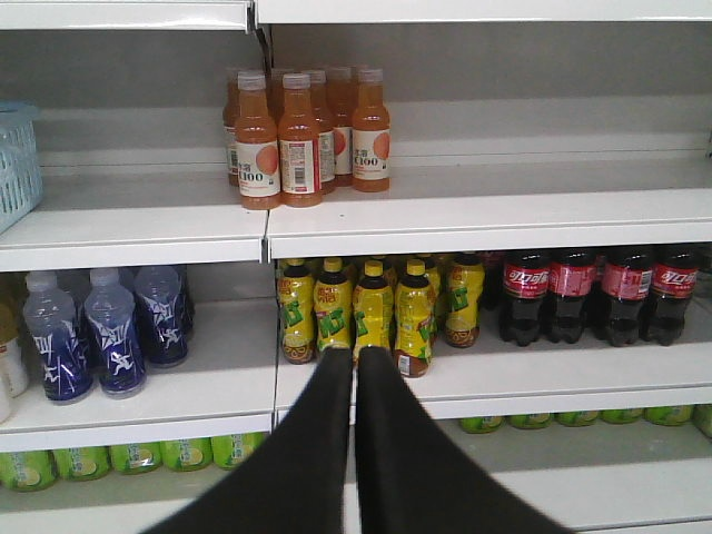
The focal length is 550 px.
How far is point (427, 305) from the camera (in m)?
0.894
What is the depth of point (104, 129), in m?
1.007
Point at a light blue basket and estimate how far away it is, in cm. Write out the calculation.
Position in the image: (20, 178)
Edge pixels: (21, 102), (21, 218)
Apparent size = 218 - 102 = 116 px
Physical size ≈ 17.3 cm
Depth = focal length · physical size / apparent size = 550 · 17.3 / 116 = 82.0 cm
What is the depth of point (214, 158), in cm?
104.4
